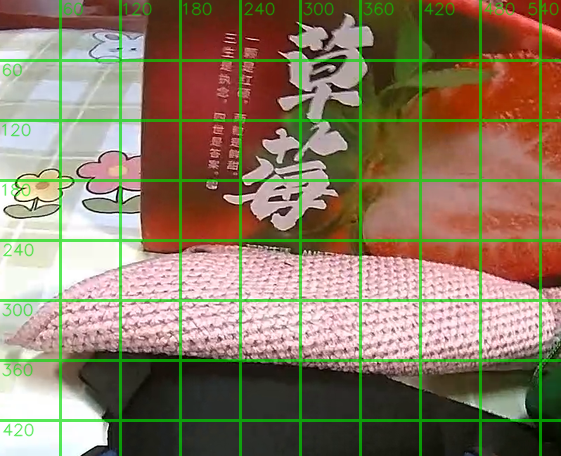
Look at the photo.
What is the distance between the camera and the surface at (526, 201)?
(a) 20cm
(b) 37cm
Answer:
a
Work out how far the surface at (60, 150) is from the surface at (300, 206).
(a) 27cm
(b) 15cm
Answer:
b
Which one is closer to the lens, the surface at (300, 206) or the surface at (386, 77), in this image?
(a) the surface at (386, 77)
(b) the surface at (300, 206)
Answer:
a
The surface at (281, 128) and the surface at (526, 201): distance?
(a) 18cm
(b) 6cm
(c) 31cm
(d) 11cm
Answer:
d
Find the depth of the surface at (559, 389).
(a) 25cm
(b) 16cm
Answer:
b
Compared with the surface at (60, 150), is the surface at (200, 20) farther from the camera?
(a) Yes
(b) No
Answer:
b
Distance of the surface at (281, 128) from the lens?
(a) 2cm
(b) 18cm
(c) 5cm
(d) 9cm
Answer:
b
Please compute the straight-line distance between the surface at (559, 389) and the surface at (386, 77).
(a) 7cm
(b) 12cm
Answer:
b
